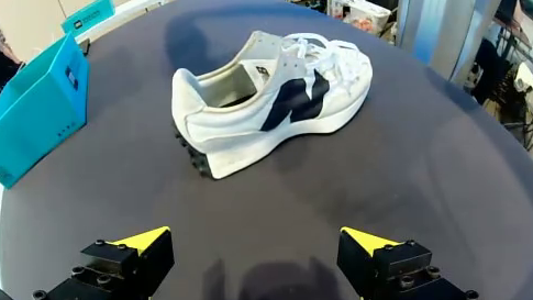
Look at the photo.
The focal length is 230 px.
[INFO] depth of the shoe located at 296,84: 24cm
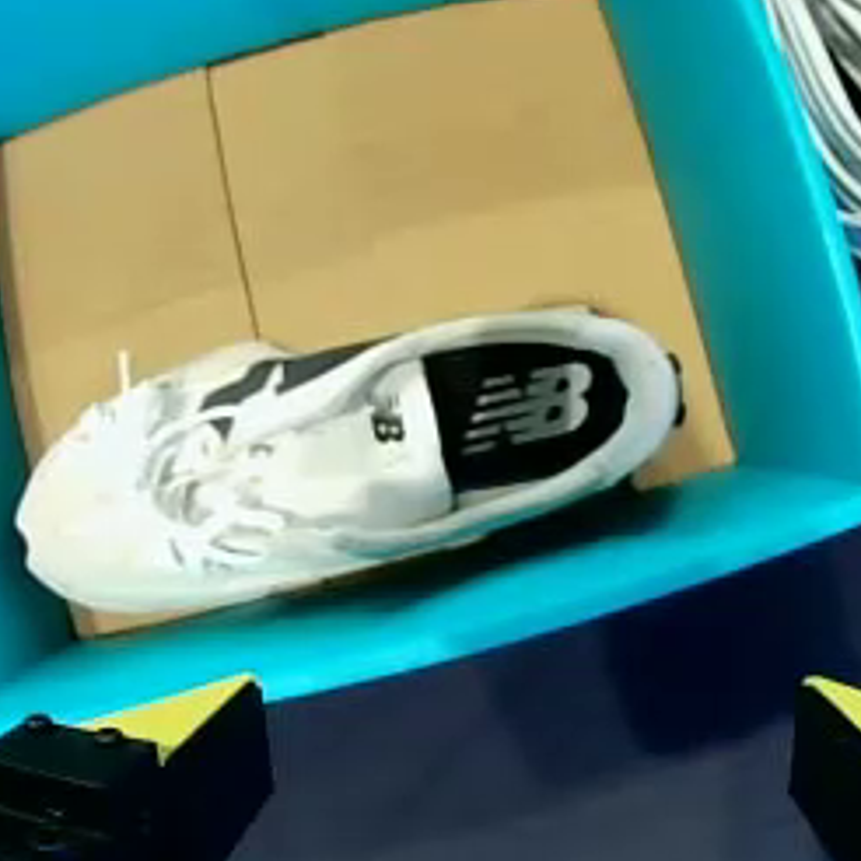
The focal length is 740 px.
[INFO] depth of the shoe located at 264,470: 25cm
